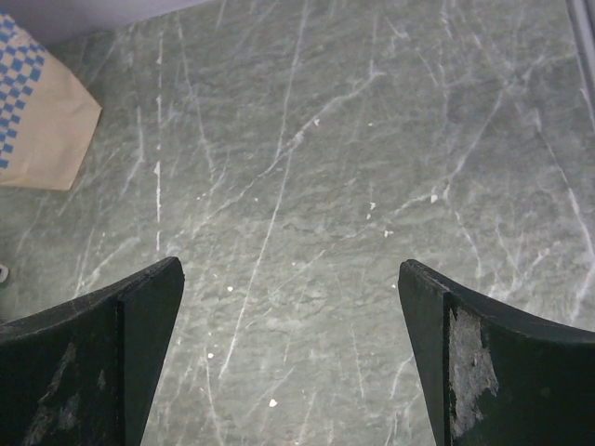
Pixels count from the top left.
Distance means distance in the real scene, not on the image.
The point at (25,303) and the point at (328,326): distance? Round it.
Roughly 50 centimetres
does the point at (488,38) sit further than 100 centimetres away from the lens
Write 1 for yes and 0 for no.
0
Measure the straight-line distance from the point at (28,163) to the point at (413,110). Round it.
Roughly 57 centimetres
Is the point at (252,299) in excess of 110 centimetres from the lens? Write 1 for yes and 0 for no.
0
Is the point at (25,303) located more distant from the camera compared to the point at (413,110)? Write 1 for yes and 0 for no.
1
Work out how far the point at (255,210) is from the camera's viewpoint. Round it.
Roughly 52 centimetres
Tell me how far it is between the point at (255,210) and the point at (252,299). Round it.
Roughly 13 centimetres
Work out which of the point at (328,326) and the point at (28,163) is closer to the camera.
The point at (328,326)
